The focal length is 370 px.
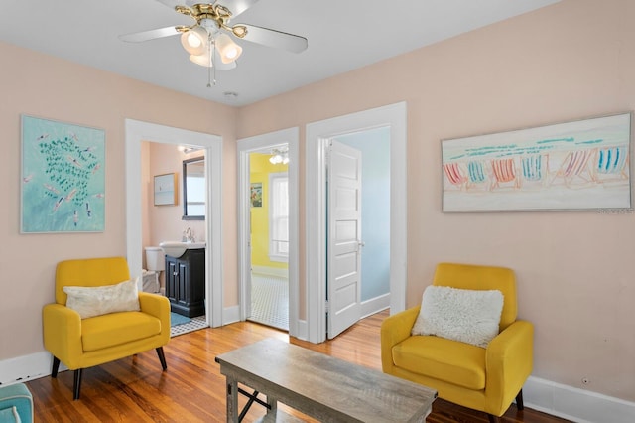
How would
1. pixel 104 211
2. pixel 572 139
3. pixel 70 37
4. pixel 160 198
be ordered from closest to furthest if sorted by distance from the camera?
pixel 572 139 < pixel 70 37 < pixel 104 211 < pixel 160 198

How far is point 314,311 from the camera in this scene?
3715 mm

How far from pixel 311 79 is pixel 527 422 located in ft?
10.6

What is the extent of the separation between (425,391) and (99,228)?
3017 millimetres

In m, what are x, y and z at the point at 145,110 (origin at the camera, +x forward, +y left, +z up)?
(3.68, 1.71, 1.00)

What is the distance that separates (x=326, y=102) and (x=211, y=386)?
2.67 m

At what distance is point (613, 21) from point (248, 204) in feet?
11.9

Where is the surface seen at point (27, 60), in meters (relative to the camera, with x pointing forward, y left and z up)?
(2.96, 2.32, 1.21)

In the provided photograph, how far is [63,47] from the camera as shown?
9.56 feet

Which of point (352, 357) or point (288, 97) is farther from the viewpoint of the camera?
point (288, 97)

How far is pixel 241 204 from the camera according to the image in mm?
4480

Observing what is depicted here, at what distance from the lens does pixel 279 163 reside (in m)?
6.79

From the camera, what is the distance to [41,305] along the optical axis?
299 cm

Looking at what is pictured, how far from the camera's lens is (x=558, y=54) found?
237cm

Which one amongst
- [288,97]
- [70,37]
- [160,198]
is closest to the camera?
[70,37]

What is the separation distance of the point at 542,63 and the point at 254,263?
6413 mm

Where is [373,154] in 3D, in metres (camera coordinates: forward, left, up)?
(4.86, -0.74, 0.75)

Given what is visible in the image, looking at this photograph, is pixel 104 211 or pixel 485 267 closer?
pixel 485 267

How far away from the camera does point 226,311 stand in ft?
14.3

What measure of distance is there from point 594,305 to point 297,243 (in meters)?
2.51

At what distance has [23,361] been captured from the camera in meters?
2.88

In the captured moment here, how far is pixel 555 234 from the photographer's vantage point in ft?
7.79

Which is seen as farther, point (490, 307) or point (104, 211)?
point (104, 211)
